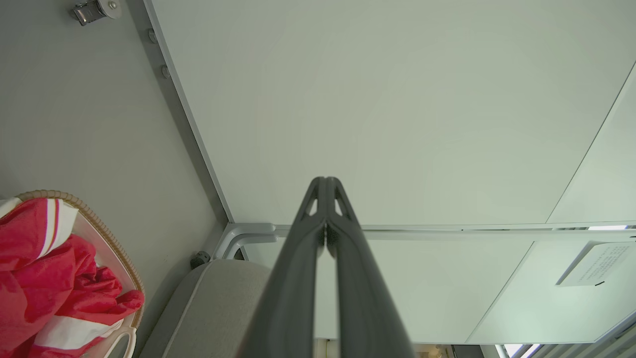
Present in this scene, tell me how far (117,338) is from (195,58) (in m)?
0.608

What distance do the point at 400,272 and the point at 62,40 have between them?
1231 millimetres

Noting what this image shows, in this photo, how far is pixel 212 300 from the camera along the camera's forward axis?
612 mm

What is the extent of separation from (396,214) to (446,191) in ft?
0.597

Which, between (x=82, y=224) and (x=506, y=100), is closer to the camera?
(x=82, y=224)

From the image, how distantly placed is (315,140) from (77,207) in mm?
531

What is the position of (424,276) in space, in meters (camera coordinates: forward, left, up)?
(1.031, -0.452, -0.452)

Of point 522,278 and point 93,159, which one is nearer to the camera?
point 93,159

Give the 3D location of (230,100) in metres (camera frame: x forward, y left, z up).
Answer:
(0.660, 0.241, 0.192)

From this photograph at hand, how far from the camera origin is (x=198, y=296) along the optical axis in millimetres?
623

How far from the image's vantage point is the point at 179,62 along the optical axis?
61.0cm

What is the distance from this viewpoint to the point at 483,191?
0.763m

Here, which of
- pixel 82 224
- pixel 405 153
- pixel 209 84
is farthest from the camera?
pixel 405 153

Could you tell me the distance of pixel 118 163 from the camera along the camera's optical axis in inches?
21.35

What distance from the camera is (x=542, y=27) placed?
0.490m

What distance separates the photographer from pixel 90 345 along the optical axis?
1.184 ft

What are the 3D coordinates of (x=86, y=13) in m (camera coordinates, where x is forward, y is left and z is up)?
(0.422, 0.434, 0.294)

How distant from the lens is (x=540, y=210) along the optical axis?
31.01 inches

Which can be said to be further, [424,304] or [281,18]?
[424,304]

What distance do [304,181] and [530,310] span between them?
1282 millimetres

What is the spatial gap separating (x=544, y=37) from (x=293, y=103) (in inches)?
23.08

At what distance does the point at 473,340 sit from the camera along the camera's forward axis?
1313mm

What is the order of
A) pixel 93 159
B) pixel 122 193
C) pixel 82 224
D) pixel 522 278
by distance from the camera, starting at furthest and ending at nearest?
pixel 522 278 → pixel 122 193 → pixel 93 159 → pixel 82 224
